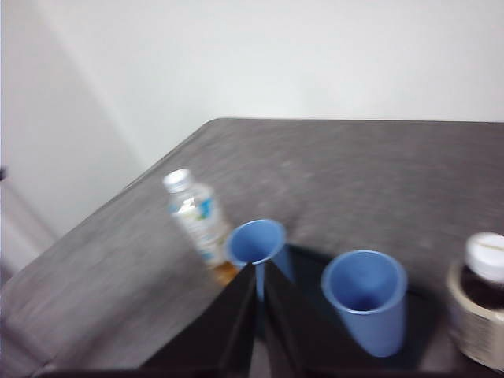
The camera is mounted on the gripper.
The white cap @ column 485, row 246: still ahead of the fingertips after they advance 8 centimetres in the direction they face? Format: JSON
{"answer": true}
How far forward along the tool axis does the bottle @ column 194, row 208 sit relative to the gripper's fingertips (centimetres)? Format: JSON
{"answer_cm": 34}
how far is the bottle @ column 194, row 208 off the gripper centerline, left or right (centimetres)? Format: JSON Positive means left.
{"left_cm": 9}
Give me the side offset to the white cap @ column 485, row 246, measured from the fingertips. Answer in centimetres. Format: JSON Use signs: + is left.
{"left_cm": -16}
